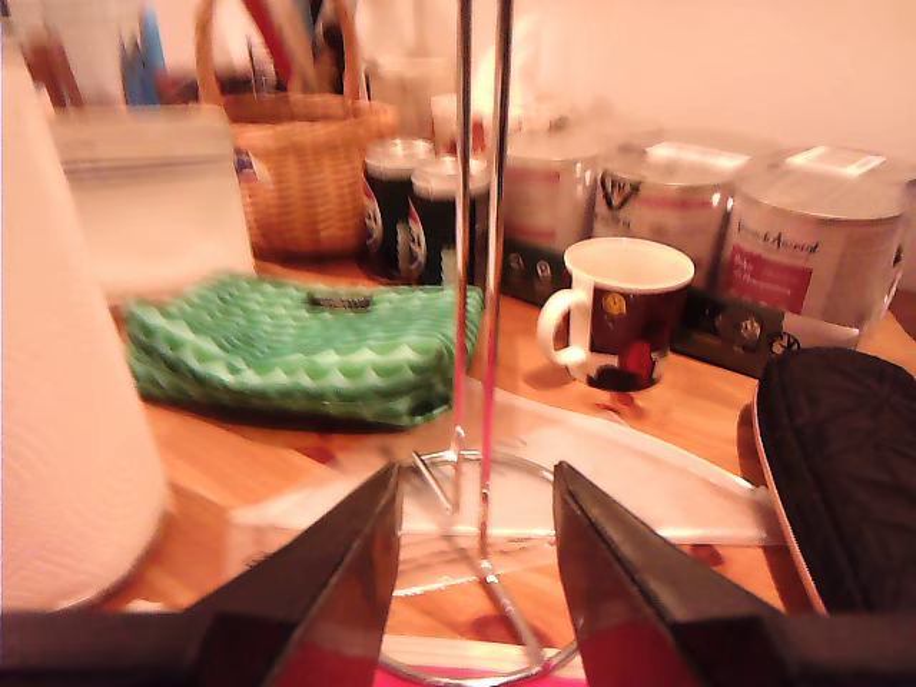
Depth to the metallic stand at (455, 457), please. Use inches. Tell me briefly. The distance between the lens and the metallic stand at (455, 457) is 14.1 in.
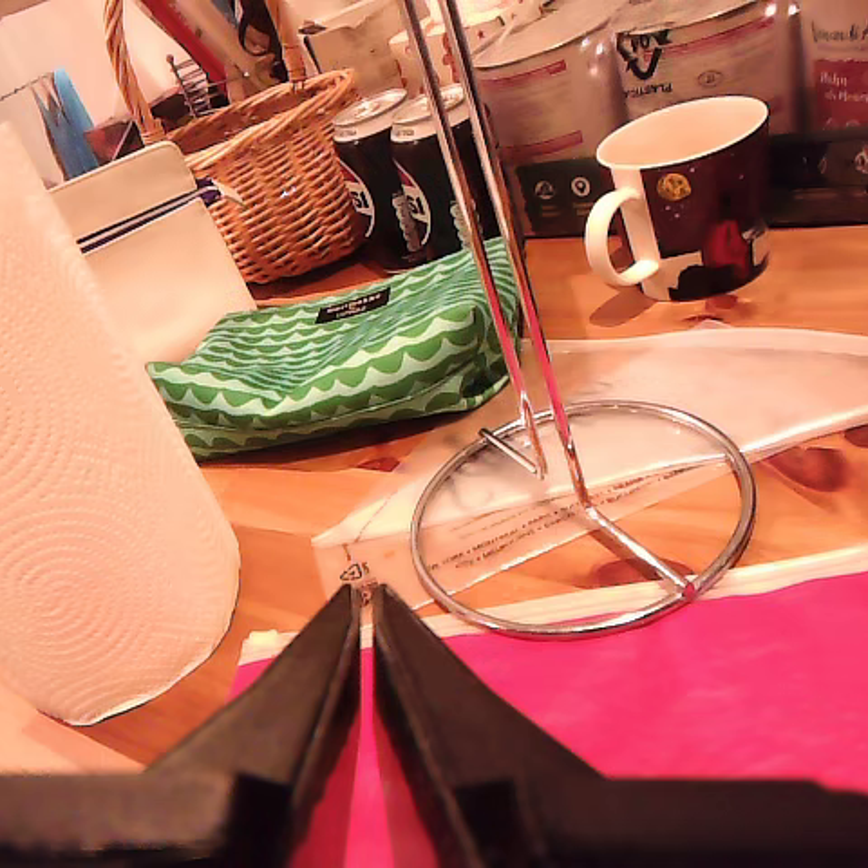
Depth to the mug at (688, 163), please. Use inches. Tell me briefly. The distance between the lens and the mug at (688, 163) is 15.3 in.
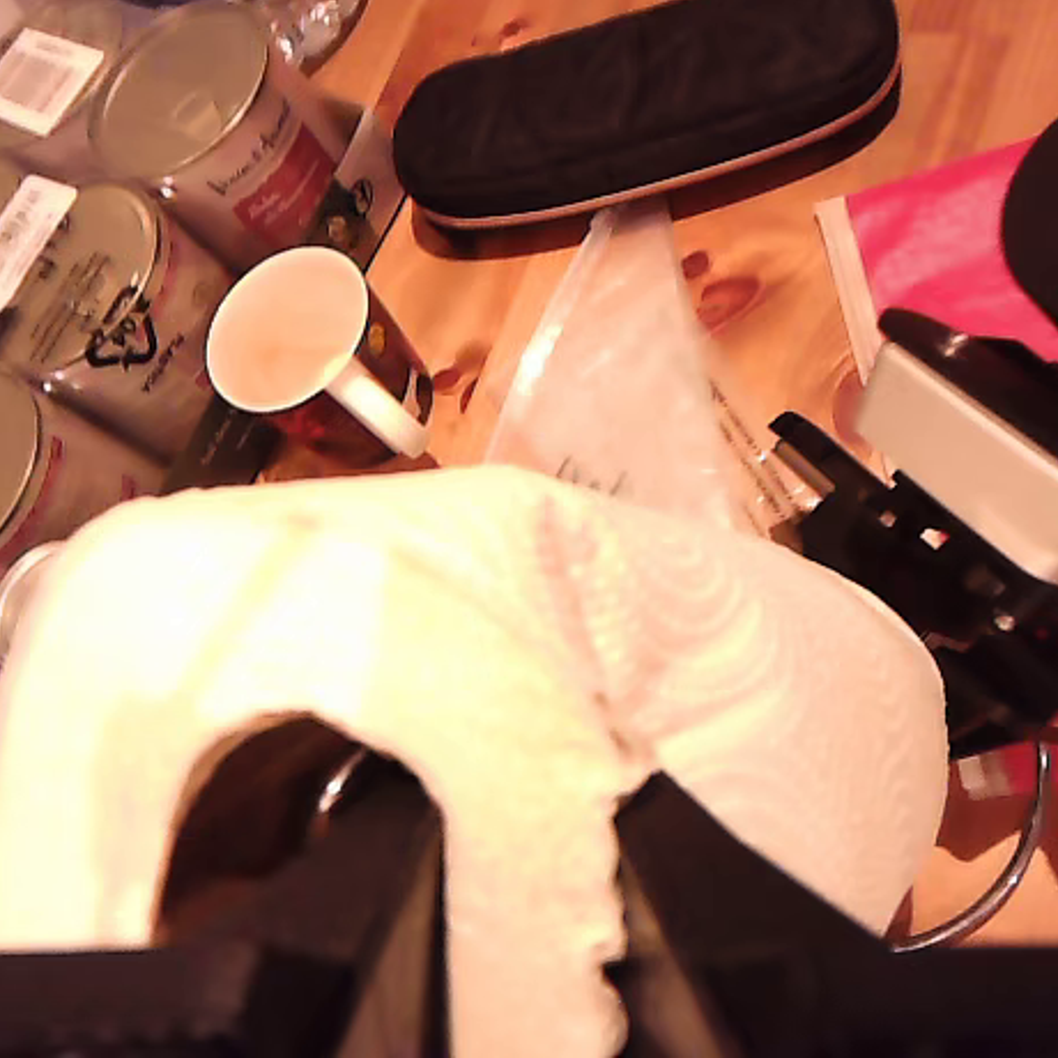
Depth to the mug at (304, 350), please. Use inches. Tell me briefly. The distance between the lens and the mug at (304, 350) is 18.0 in.
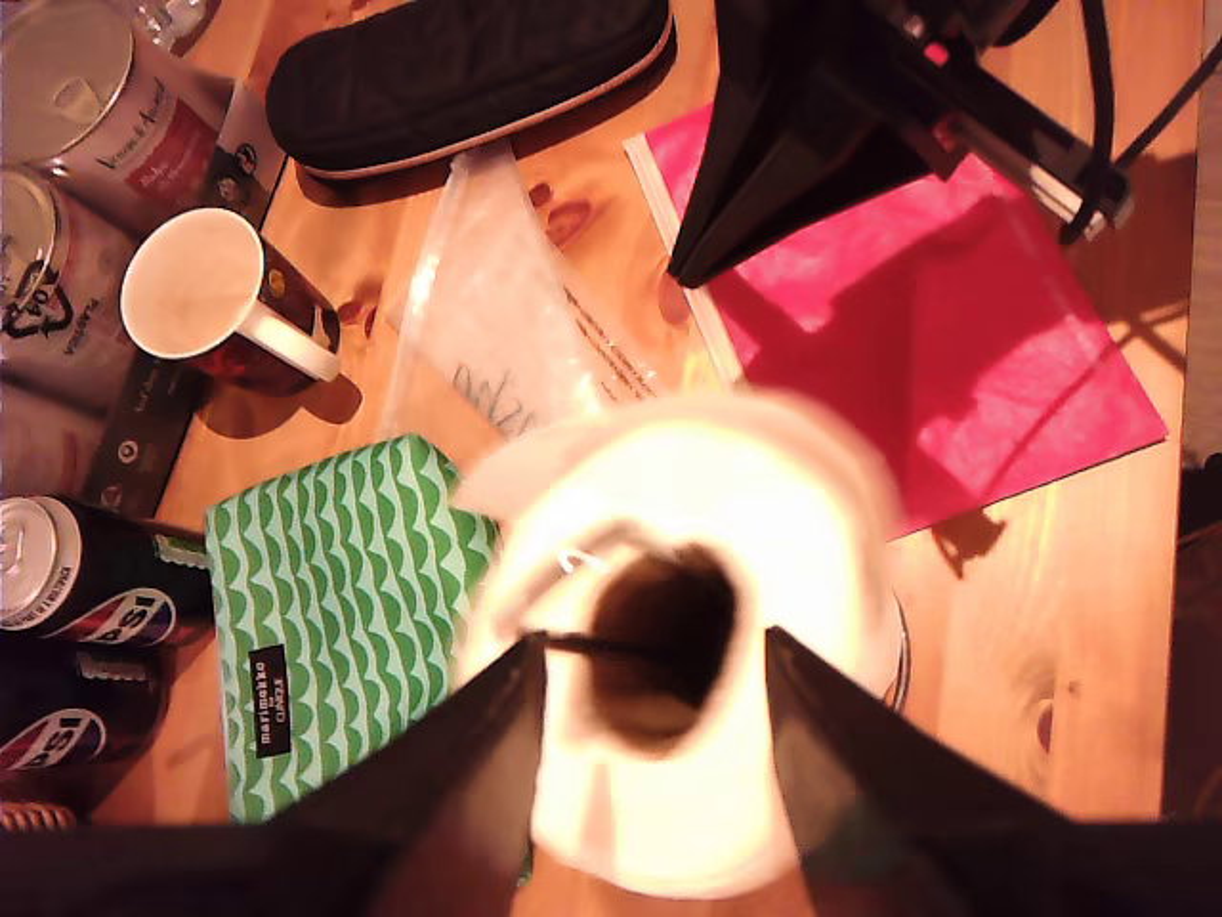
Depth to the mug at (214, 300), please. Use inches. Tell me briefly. The distance between the lens and the mug at (214, 300) is 17.2 in.
